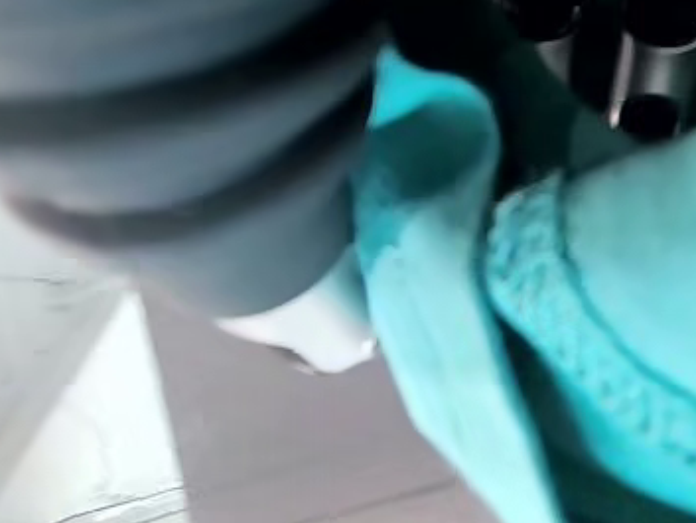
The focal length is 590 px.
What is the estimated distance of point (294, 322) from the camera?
3.82 inches

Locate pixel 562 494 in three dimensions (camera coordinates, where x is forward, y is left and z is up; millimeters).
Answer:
(69, -26, -28)

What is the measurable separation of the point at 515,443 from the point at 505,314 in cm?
1.5

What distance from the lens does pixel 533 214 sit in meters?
0.064

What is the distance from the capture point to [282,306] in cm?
9.4

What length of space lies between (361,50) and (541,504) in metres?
0.056

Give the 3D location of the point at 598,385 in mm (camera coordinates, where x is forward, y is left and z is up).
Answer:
(62, -28, -14)

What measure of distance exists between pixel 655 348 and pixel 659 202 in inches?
0.62

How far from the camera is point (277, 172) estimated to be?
0.240 feet

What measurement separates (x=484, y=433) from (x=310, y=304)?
3.5 centimetres

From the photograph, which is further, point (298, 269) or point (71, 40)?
point (298, 269)

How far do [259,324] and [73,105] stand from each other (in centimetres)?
4.4

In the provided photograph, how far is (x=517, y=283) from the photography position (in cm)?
6.4

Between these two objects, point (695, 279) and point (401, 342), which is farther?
point (401, 342)

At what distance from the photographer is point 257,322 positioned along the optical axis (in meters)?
0.094

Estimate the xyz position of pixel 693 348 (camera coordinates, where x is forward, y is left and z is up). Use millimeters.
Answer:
(56, -35, -9)

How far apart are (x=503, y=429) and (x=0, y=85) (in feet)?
0.203

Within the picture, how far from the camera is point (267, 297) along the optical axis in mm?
87

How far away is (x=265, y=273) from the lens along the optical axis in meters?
0.082

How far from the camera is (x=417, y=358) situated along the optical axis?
7.9 cm
